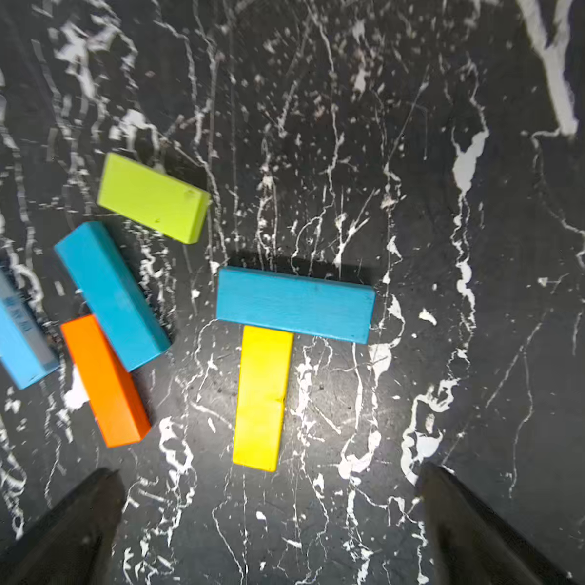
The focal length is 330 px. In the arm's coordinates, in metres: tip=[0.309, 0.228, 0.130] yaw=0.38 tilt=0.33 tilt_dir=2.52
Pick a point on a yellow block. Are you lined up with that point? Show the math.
Yellow block: at (263, 362)
Spot straight below the gripper: (307, 346)
Gap right in the picture: about -0.025 m
Gap up in the picture: about -0.006 m
Picture right, in the arm's axes = (cos(yaw), sin(yaw)) = (cos(0.38), sin(0.38)) = (0.929, 0.371)
Picture up, in the arm's axes = (-sin(yaw), cos(yaw)) = (-0.371, 0.929)
Move = gap right * picture right + gap up * picture up = -0.025 * (0.929, 0.371) + (-0.006) * (-0.371, 0.929) = (-0.021, -0.015) m
Goal = tip + move = (0.309, 0.228) + (-0.021, -0.015) = (0.288, 0.213) m
Length of the move = sqrt((-0.021)^2 + (-0.015)^2) = 0.026 m
Lined up (within 0.02 m)? 0.026 >= 0.02, so no
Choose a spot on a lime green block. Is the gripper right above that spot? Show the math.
Lime green block: at (150, 198)
Spot straight below the gripper: (307, 346)
Gap right in the picture: about -0.092 m
Gap up in the picture: about 0.084 m
Picture right, in the arm's axes = (cos(yaw), sin(yaw)) = (cos(0.38), sin(0.38)) = (0.929, 0.371)
Picture up, in the arm's axes = (-sin(yaw), cos(yaw)) = (-0.371, 0.929)
Move = gap right * picture right + gap up * picture up = -0.092 * (0.929, 0.371) + 0.084 * (-0.371, 0.929) = (-0.117, 0.044) m
Goal = tip + move = (0.309, 0.228) + (-0.117, 0.044) = (0.192, 0.272) m
Length of the move = sqrt((-0.117)^2 + 0.044^2) = 0.125 m
Lined up (within 0.02 m)? 0.125 >= 0.02, so no
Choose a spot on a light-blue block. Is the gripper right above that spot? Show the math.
Light-blue block: at (88, 252)
Spot straight below the gripper: (307, 346)
Gap right in the picture: about -0.138 m
Gap up in the picture: about 0.054 m
Picture right, in the arm's axes = (cos(yaw), sin(yaw)) = (cos(0.38), sin(0.38)) = (0.929, 0.371)
Picture up, in the arm's axes = (-sin(yaw), cos(yaw)) = (-0.371, 0.929)
Move = gap right * picture right + gap up * picture up = -0.138 * (0.929, 0.371) + 0.054 * (-0.371, 0.929) = (-0.148, -0.001) m
Goal = tip + move = (0.309, 0.228) + (-0.148, -0.001) = (0.161, 0.227) m
Length of the move = sqrt((-0.148)^2 + (-0.001)^2) = 0.148 m
Lined up (within 0.02 m)? 0.148 >= 0.02, so no
